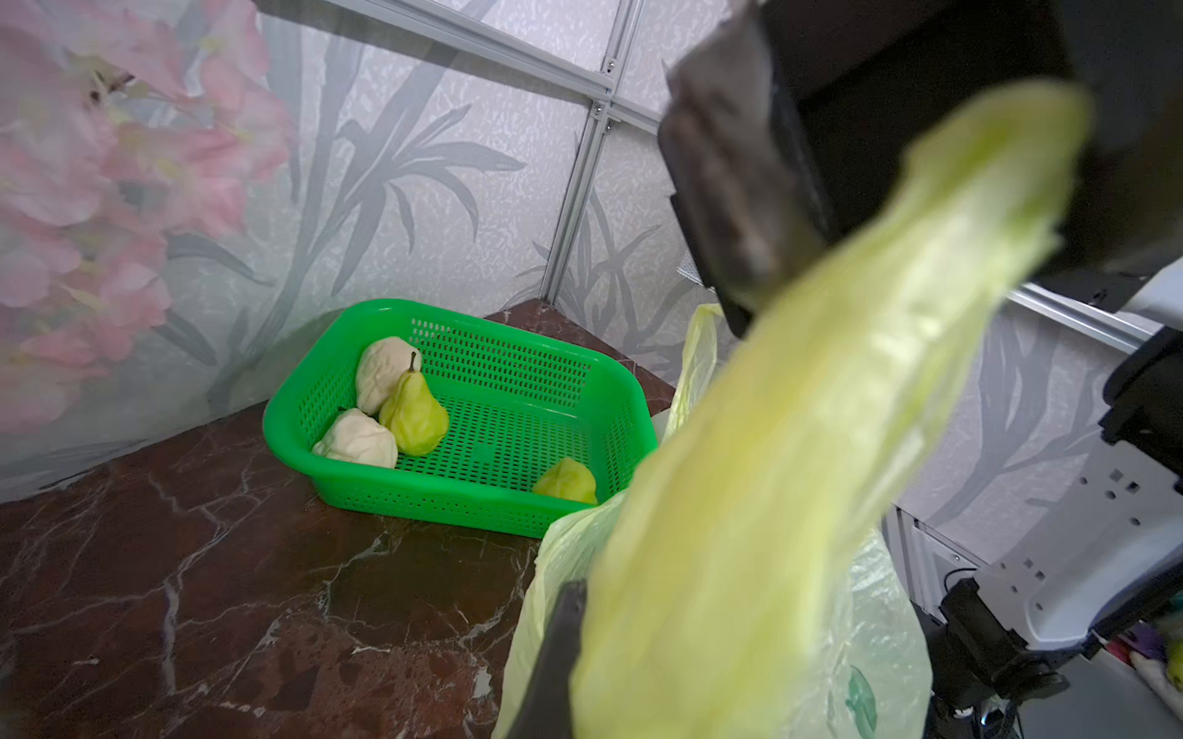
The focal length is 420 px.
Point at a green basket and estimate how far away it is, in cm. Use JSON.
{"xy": [540, 401], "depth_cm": 60.4}
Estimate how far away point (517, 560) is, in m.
0.43
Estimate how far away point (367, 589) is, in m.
0.36
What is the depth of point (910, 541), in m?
0.67
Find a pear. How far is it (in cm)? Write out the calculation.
Position in the image: (413, 414)
Opposite edges: (395, 383), (431, 451)
Apparent span = √((431 - 395)² + (451 - 383)²) = 77 px
Physical span ≈ 8.0 cm
Distance from the camera = focal length · physical span / apparent span = 420 · 8.0 / 77 = 43.6 cm
